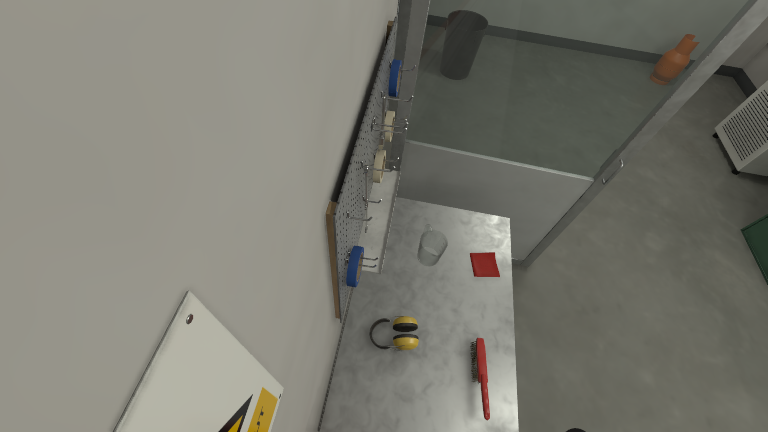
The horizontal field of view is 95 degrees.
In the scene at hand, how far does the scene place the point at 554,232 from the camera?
217.0 centimetres

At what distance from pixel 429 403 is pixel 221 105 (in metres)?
1.328

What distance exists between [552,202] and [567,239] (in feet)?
3.062

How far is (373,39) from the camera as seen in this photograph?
2.743ft

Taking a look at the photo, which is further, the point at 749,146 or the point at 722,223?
the point at 749,146

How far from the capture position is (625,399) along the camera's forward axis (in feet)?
6.904

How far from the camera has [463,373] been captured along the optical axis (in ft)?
4.445

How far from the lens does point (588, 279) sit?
2.544 metres

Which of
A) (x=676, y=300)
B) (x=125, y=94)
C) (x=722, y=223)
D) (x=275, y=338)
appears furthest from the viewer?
(x=722, y=223)

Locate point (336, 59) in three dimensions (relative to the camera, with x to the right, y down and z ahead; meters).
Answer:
(-0.070, -0.231, 0.517)

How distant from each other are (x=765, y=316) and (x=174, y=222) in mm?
3708

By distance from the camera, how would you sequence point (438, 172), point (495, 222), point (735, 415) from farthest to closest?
point (735, 415), point (438, 172), point (495, 222)

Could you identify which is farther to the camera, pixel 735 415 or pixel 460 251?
pixel 735 415

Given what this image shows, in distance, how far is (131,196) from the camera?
6.67 inches

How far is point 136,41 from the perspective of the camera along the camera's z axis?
155mm

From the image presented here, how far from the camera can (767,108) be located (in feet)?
10.079

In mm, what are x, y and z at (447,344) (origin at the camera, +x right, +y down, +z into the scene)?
(255, 517, 1412)

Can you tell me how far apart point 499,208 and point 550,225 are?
13.29 inches

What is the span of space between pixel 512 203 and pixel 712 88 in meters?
3.983

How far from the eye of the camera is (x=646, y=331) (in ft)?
7.733

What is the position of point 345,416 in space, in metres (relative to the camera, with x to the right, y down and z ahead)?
(-0.136, 0.709, 1.242)

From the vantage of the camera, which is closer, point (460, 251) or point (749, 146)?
point (460, 251)

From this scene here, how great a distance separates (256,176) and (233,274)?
3.43 inches
